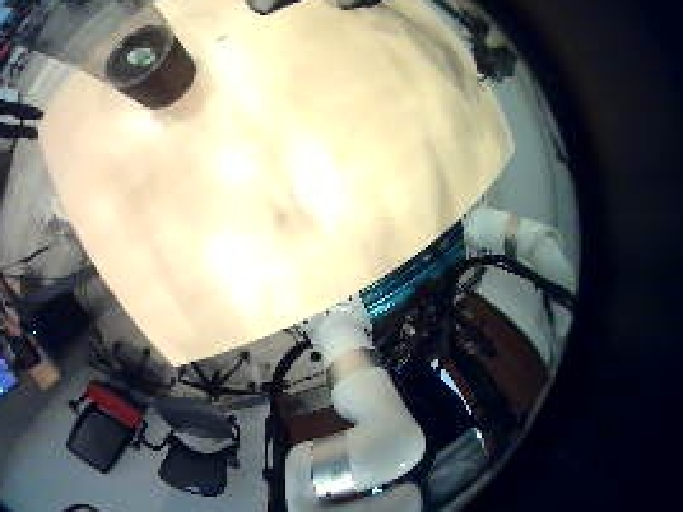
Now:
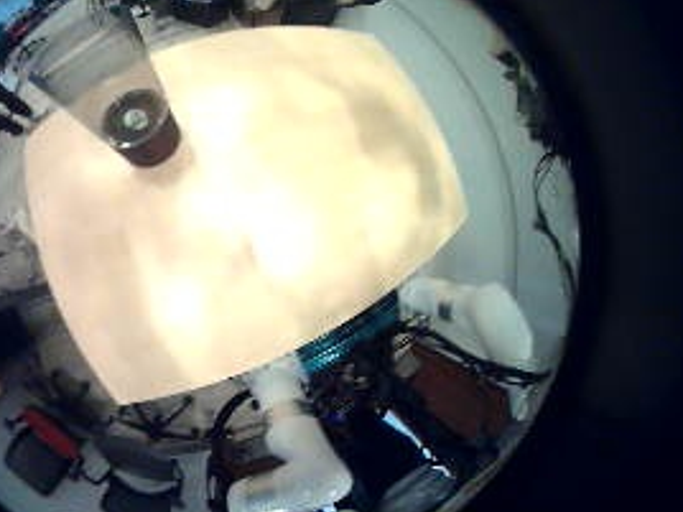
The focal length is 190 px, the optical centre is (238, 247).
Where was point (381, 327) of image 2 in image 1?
[447, 265]
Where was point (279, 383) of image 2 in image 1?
[342, 331]
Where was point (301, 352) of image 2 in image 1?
[364, 295]
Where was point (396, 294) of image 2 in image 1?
[460, 228]
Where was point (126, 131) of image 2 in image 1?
[132, 68]
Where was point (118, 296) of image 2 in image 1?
[159, 251]
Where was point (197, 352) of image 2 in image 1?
[250, 301]
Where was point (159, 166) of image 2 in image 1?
[175, 104]
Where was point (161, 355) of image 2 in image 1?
[212, 308]
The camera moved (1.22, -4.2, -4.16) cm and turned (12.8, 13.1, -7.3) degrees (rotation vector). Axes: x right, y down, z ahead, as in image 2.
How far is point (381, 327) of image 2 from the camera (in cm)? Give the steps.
In image 1: (447, 265)
Lens distortion: too large to triangulate
Depth: about 42.6 cm
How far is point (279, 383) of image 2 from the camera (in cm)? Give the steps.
In image 1: (342, 331)
Lens distortion: too large to triangulate
Depth: about 33.2 cm
